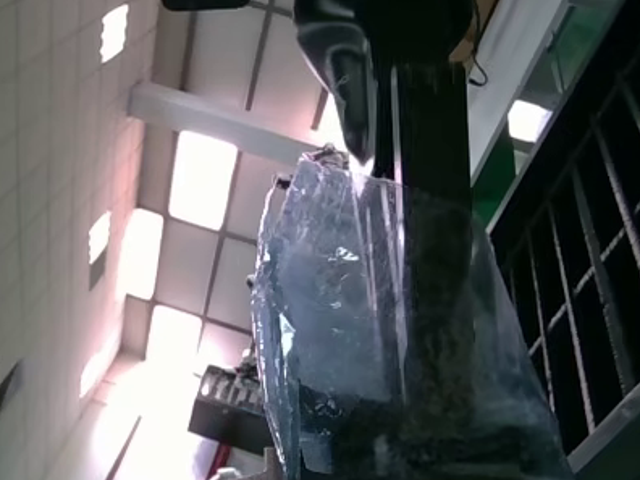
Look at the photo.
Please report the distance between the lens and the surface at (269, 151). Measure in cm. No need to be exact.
783
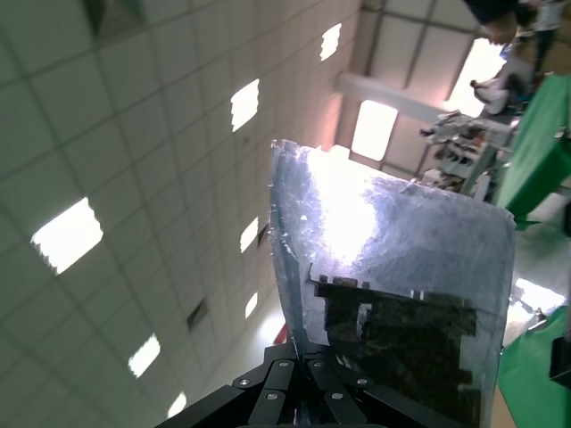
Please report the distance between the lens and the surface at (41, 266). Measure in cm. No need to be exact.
309
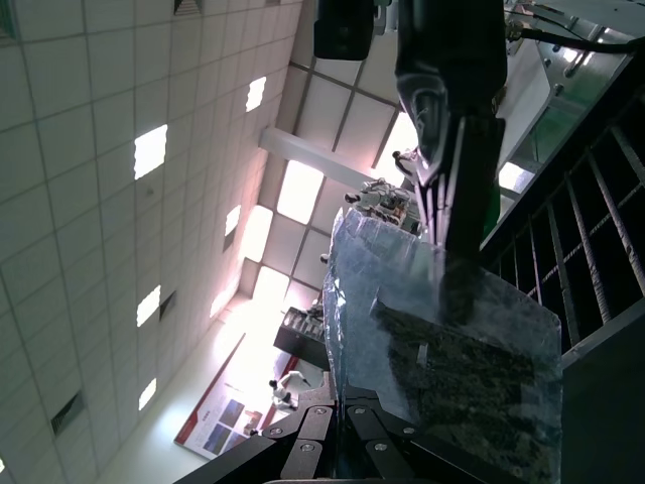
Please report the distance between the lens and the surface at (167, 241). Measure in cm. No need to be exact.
602
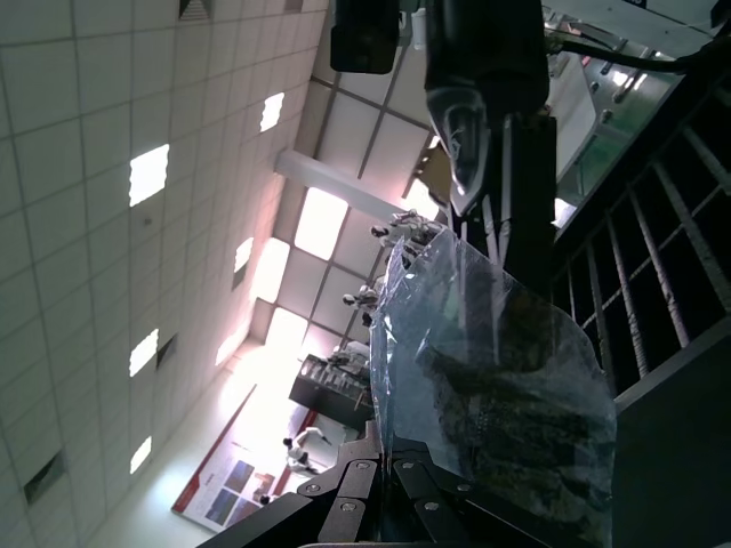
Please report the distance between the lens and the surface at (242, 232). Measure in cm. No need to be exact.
776
